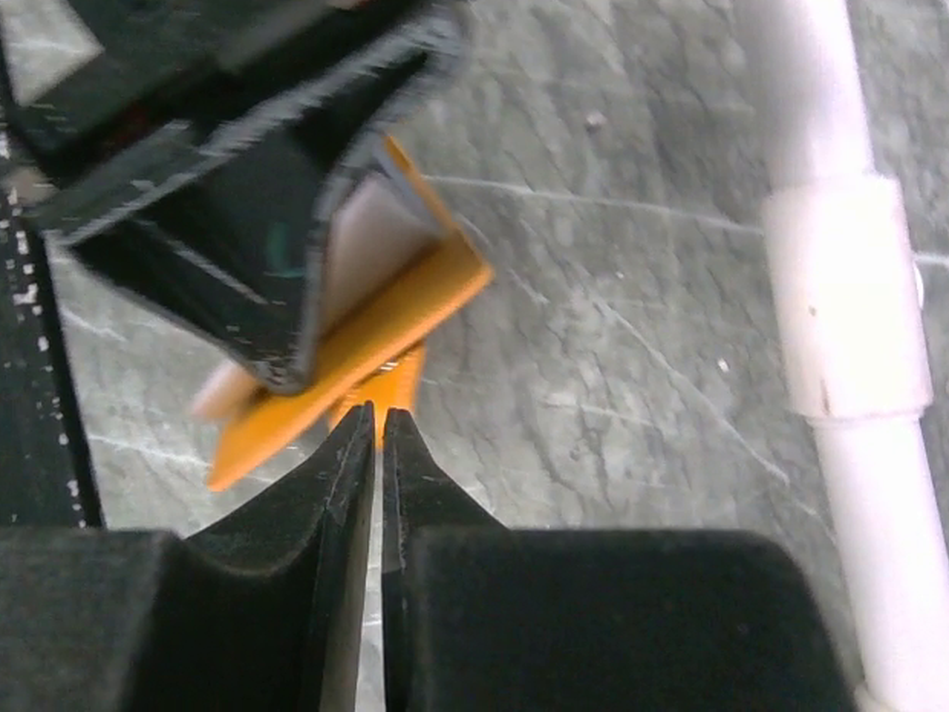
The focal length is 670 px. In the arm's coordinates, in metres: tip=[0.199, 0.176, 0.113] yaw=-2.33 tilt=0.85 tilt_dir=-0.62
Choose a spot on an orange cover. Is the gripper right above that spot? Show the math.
Orange cover: at (383, 333)
Where the gripper would land: (431, 383)
Offset right in the image ≈ -0.006 m
Offset up in the image ≈ 0.019 m
Image right, in the arm's axes = (cos(yaw), sin(yaw)) = (cos(-2.33), sin(-2.33)) = (-0.688, -0.725)
Image up, in the arm's axes = (-sin(yaw), cos(yaw)) = (0.725, -0.688)
Move = offset right × image right + offset up × image up = -0.006 × (-0.688, -0.725) + 0.019 × (0.725, -0.688) = (0.018, -0.009) m
Goal = tip + move = (0.199, 0.176) + (0.018, -0.009) = (0.217, 0.167) m
Distance to move = √(0.018² + (-0.009)²) = 0.02012 m
Lined up (within 0.02 m)? 0.02012 ≥ 0.02, so no
